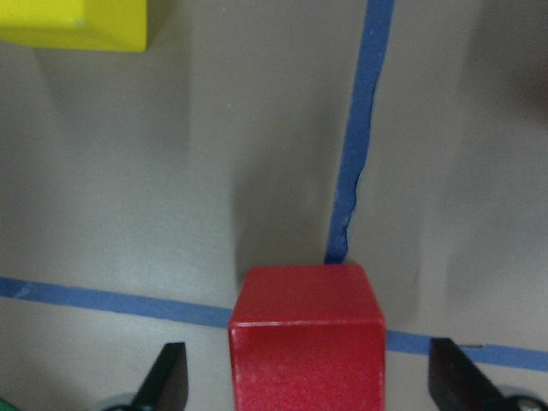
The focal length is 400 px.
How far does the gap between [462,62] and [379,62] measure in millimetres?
31

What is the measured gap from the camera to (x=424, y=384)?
0.593ft

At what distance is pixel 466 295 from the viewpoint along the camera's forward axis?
170 mm

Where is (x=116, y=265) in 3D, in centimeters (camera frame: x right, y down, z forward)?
(-7.1, 2.7, 17.7)

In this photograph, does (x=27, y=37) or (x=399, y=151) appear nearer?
(x=27, y=37)

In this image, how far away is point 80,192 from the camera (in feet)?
0.56

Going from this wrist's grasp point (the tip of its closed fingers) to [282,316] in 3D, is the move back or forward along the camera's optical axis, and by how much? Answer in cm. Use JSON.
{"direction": "back", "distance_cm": 3.0}

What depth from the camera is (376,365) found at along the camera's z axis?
126 millimetres

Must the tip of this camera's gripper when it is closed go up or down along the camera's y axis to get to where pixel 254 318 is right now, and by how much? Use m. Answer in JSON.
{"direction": "up", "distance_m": 0.021}

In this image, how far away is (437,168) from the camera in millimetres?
158

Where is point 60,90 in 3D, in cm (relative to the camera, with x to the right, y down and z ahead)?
(-8.7, -4.7, 16.0)

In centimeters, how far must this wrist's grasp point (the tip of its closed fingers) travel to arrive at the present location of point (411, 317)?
5.0

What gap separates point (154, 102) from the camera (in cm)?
15.9

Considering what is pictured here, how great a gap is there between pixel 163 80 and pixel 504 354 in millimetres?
186

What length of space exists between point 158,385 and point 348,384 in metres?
0.06

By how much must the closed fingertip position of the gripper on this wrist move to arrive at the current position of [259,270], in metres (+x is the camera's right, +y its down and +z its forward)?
(-0.019, -0.030, 0.010)

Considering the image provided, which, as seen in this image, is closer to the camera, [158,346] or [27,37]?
[27,37]

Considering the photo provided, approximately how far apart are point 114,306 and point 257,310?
0.268 ft

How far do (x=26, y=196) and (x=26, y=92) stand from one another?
44 mm

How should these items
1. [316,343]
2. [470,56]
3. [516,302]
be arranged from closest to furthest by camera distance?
1. [316,343]
2. [470,56]
3. [516,302]

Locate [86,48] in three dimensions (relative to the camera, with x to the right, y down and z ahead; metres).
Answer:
(-0.071, -0.060, 0.150)

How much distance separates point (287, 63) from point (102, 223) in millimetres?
103

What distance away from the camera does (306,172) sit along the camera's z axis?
162mm

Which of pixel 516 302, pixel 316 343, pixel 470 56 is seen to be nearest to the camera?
pixel 316 343

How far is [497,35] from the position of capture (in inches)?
5.75

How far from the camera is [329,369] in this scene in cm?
12.7

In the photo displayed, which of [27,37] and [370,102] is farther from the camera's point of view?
[370,102]
